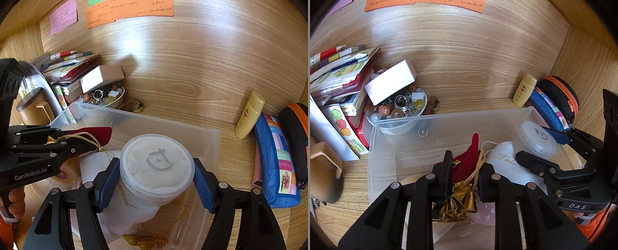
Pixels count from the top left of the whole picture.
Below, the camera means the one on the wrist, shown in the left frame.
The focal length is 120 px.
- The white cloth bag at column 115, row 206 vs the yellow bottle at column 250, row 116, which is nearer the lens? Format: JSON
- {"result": "white cloth bag"}
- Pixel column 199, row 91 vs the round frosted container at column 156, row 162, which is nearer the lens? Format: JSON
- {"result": "round frosted container at column 156, row 162"}
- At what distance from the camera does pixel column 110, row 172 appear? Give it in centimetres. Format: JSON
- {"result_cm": 8.8}
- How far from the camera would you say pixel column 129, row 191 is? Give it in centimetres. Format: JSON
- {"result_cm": 9.4}
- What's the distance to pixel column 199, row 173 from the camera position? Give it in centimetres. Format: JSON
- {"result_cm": 8.8}
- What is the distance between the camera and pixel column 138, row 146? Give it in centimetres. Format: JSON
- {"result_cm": 10.9}
